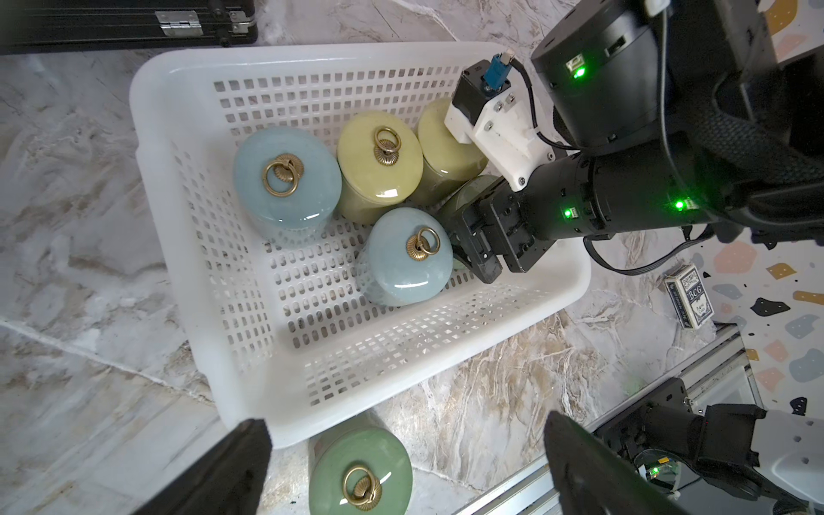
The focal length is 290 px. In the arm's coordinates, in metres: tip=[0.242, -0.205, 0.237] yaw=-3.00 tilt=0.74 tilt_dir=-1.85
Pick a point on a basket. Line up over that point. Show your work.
Basket: pixel (304, 355)
Going straight down, the gripper lands at: (337, 364)
Error right in the picture ≈ -0.028 m
Error up in the picture ≈ 0.005 m
Picture right, in the arm's axes = (cos(yaw), sin(yaw)) = (cos(-3.00), sin(-3.00)) = (-0.990, -0.141)
Picture up, in the arm's axes = (-sin(yaw), cos(yaw)) = (0.141, -0.990)
Move = error right · picture right + error up · picture up = -0.028 · (-0.990, -0.141) + 0.005 · (0.141, -0.990) = (0.028, -0.001) m
Target = tip + move = (0.242, -0.205) + (0.028, -0.001) = (0.270, -0.206) m
Length of the move = √(0.028² + (-0.001)²) = 0.028 m
Already lined up (within 0.02 m)? 0.028 ≥ 0.02, so no
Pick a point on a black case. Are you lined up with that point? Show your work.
Black case: pixel (178, 25)
Going straight down, the gripper lands at: (337, 364)
Error right in the picture ≈ -0.158 m
Error up in the picture ≈ 0.291 m
Picture right, in the arm's axes = (cos(yaw), sin(yaw)) = (cos(-3.00), sin(-3.00)) = (-0.990, -0.141)
Picture up, in the arm's axes = (-sin(yaw), cos(yaw)) = (0.141, -0.990)
Move = error right · picture right + error up · picture up = -0.158 · (-0.990, -0.141) + 0.291 · (0.141, -0.990) = (0.197, -0.266) m
Target = tip + move = (0.242, -0.205) + (0.197, -0.266) = (0.439, -0.471) m
Length of the move = √(0.197² + (-0.266)²) = 0.331 m
Lined up (within 0.02 m)? 0.331 ≥ 0.02, so no
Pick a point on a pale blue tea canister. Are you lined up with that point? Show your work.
Pale blue tea canister: pixel (287, 170)
Going straight down, the gripper lands at: (337, 364)
Error right in the picture ≈ -0.050 m
Error up in the picture ≈ 0.137 m
Picture right, in the arm's axes = (cos(yaw), sin(yaw)) = (cos(-3.00), sin(-3.00)) = (-0.990, -0.141)
Picture up, in the arm's axes = (-sin(yaw), cos(yaw)) = (0.141, -0.990)
Move = error right · picture right + error up · picture up = -0.050 · (-0.990, -0.141) + 0.137 · (0.141, -0.990) = (0.069, -0.129) m
Target = tip + move = (0.242, -0.205) + (0.069, -0.129) = (0.311, -0.334) m
Length of the move = √(0.069² + (-0.129)²) = 0.146 m
Lined up (within 0.02 m)? 0.146 ≥ 0.02, so no
